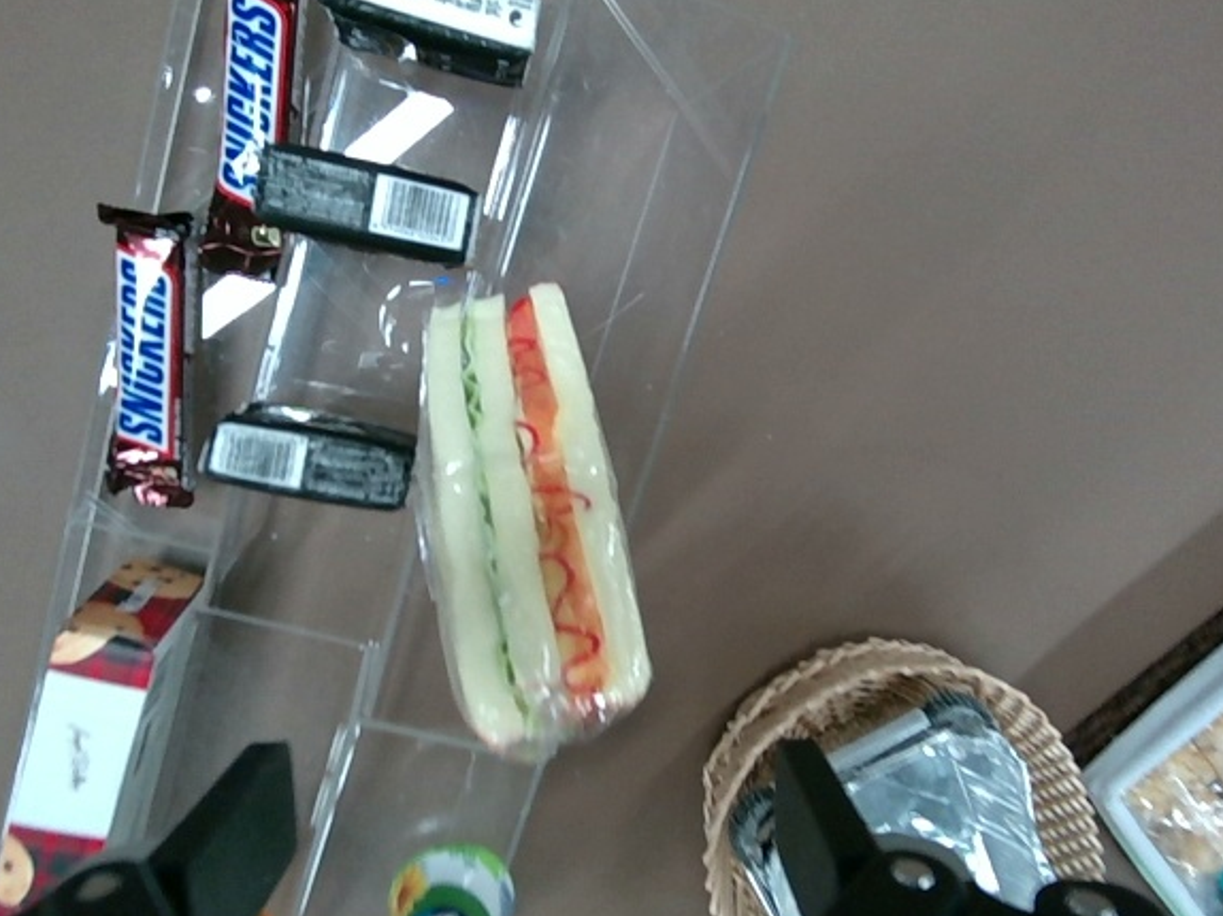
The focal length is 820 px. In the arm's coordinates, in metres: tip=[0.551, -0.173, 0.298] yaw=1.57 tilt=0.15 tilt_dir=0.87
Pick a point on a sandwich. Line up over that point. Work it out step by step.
Sandwich: pixel (531, 518)
Spot straight below the gripper: (529, 608)
Gap right in the image ≈ 0.002 m
Gap up in the image ≈ 0.019 m
Image right, in the arm's axes = (cos(yaw), sin(yaw)) = (cos(1.57), sin(1.57)) = (0.001, 1.000)
Image up, in the arm's axes = (-sin(yaw), cos(yaw)) = (-1.000, 0.001)
Move = gap right × image right + gap up × image up = 0.002 × (0.001, 1.000) + 0.019 × (-1.000, 0.001) = (-0.019, 0.002) m
Goal = tip + move = (0.551, -0.173) + (-0.019, 0.002) = (0.532, -0.171) m
Length of the move = √((-0.019)² + 0.002²) = 0.019 m
Lined up before moving (within 0.02 m)? 0.019 < 0.02, so yes
